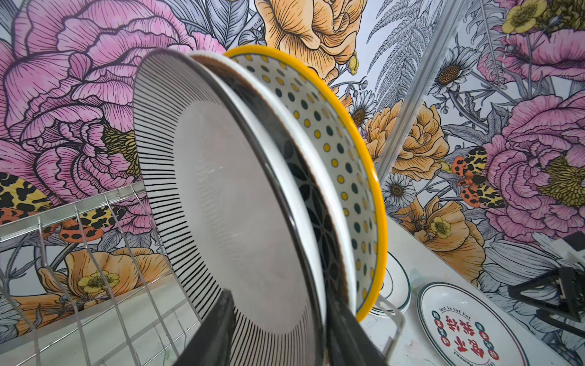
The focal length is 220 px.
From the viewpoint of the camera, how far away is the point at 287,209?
68 millimetres

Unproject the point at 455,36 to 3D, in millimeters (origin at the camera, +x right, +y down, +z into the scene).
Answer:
(421, -353, 584)

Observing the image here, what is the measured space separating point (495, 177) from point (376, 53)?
1.394ft

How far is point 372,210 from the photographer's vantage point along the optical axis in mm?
105

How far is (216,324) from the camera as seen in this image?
0.072 meters

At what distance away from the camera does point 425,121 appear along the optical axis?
2.250 ft

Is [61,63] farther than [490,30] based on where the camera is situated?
No

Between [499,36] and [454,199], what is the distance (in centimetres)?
38.8

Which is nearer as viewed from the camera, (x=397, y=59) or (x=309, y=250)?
(x=309, y=250)

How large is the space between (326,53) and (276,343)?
0.459m

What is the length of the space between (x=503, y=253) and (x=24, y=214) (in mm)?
996

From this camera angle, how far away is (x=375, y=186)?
0.334ft

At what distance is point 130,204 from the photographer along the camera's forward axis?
0.364m

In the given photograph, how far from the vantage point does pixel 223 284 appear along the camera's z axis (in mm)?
186

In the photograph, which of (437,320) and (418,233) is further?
(418,233)

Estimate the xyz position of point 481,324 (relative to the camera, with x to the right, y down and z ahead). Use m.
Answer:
(0.423, 0.298, 0.522)

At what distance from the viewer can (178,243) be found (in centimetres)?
19.4
